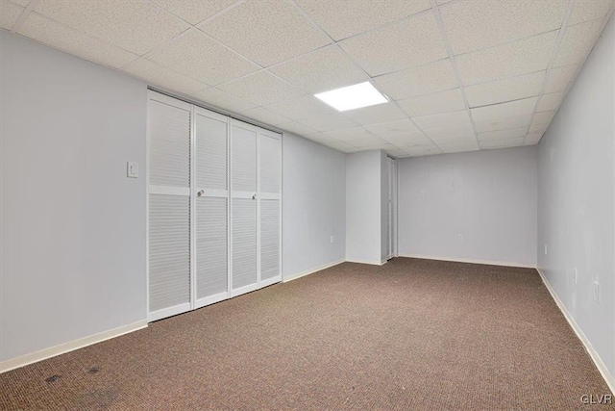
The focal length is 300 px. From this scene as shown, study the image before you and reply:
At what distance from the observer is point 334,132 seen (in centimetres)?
446

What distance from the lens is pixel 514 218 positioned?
18.4 feet

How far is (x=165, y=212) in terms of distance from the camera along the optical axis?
2926mm

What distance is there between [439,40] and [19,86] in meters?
2.88

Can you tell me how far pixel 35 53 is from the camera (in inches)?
82.4

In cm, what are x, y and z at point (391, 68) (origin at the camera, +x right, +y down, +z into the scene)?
(69, -112, 242)

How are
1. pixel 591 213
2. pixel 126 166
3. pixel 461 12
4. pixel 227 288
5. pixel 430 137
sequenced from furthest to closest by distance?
pixel 430 137 > pixel 227 288 > pixel 126 166 > pixel 591 213 > pixel 461 12

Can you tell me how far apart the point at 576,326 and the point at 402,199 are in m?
4.34

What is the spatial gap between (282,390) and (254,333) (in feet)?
2.87

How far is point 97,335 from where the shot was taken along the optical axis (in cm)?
239

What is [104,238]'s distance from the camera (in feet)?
7.97

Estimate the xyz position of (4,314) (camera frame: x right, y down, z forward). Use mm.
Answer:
(-1982, 710, 1934)

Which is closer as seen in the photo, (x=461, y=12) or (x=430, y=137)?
(x=461, y=12)

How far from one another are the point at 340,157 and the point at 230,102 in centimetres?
309

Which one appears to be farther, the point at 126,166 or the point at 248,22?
the point at 126,166

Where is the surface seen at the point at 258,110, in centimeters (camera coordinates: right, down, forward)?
(-57, -112, 347)

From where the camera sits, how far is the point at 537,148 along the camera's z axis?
17.5ft

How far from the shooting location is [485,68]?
2395 mm

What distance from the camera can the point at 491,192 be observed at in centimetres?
582

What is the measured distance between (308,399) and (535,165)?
5.88m

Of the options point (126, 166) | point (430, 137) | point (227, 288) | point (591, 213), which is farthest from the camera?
point (430, 137)

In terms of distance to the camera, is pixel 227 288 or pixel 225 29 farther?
pixel 227 288

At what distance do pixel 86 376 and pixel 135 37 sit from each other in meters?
2.27
